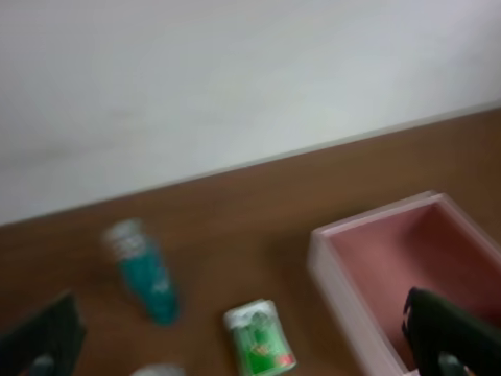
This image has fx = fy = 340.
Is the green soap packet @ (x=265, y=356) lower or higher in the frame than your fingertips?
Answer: lower
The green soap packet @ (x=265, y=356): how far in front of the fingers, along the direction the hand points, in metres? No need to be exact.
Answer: 0.21m
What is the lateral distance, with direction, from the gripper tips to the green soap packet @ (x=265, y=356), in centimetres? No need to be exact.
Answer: right: 2cm
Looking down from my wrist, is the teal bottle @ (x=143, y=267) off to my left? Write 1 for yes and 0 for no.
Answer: 1
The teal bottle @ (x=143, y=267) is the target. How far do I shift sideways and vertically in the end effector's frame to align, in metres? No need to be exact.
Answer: left: 0.12m; down: 0.18m
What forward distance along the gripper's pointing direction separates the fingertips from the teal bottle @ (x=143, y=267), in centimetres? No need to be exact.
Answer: 24cm
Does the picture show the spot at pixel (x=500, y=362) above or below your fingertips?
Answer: below
